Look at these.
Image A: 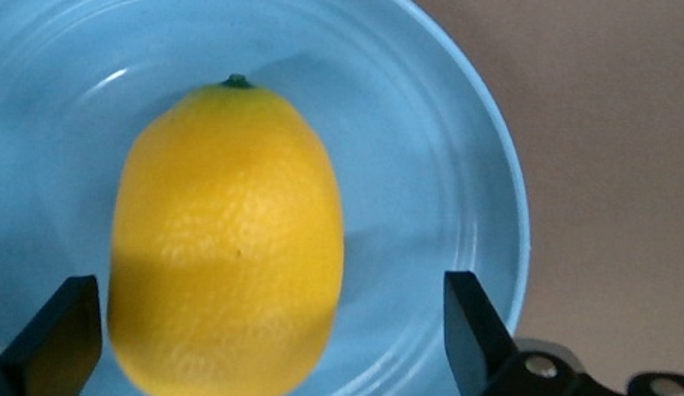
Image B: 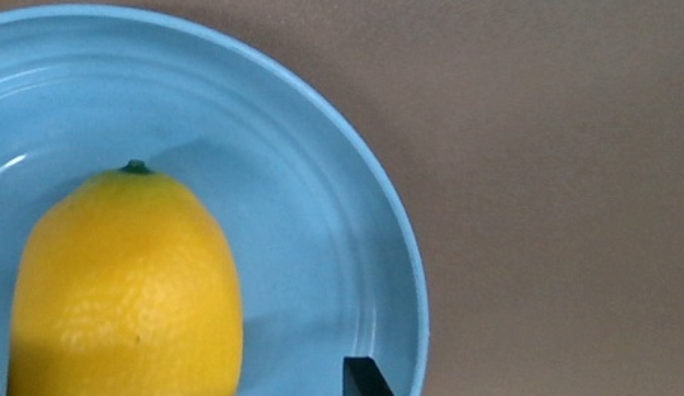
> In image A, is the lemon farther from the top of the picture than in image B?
no
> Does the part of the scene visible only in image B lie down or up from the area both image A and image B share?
up
